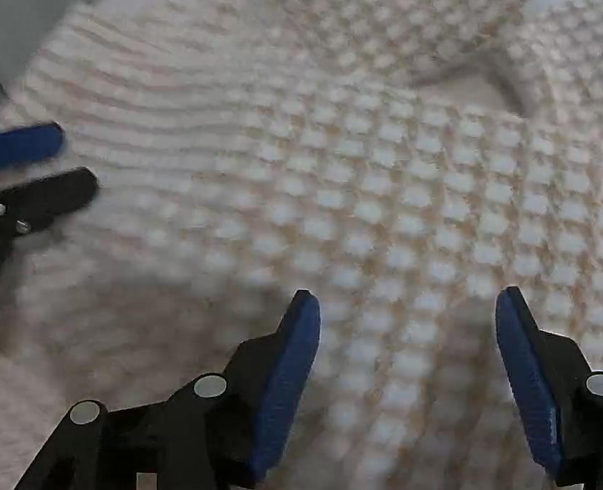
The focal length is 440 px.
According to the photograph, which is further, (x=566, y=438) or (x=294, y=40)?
(x=294, y=40)

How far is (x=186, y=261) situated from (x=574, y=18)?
0.177 m

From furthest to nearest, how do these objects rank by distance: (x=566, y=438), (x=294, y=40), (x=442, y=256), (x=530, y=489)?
(x=294, y=40) → (x=442, y=256) → (x=530, y=489) → (x=566, y=438)

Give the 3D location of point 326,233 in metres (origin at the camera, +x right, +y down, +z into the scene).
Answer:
(0.008, -0.004, 0.139)

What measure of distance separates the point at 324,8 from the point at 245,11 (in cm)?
4.7

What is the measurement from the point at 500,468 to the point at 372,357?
0.156 feet

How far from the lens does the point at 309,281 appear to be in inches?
5.27

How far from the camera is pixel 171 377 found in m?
0.125

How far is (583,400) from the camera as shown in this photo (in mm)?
65

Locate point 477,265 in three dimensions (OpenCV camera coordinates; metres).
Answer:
(0.052, 0.007, 0.125)

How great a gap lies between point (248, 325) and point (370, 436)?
0.154 ft

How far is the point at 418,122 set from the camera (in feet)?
0.482

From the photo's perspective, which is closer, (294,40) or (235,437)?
(235,437)

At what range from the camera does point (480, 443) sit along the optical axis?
10.4 cm

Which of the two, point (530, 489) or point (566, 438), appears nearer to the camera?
point (566, 438)

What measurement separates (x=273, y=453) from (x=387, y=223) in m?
0.082

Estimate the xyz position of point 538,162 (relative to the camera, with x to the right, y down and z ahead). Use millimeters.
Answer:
(77, -27, 130)

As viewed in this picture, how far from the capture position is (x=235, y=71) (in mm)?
179

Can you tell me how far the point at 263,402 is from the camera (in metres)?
0.078

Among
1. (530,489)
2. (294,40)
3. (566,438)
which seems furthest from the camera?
(294,40)

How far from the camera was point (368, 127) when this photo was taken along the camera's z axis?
150 millimetres

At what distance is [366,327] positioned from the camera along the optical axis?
0.410ft

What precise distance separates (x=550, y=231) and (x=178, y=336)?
12.0cm
